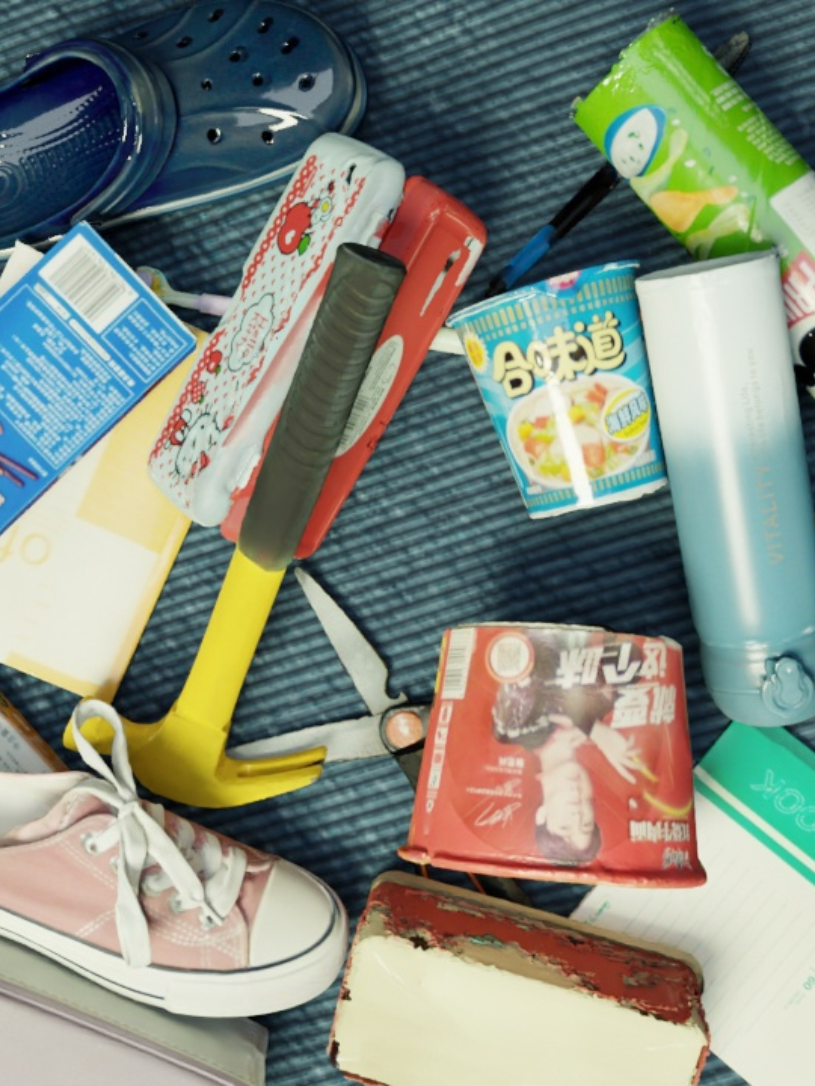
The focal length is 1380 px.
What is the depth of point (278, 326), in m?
0.650
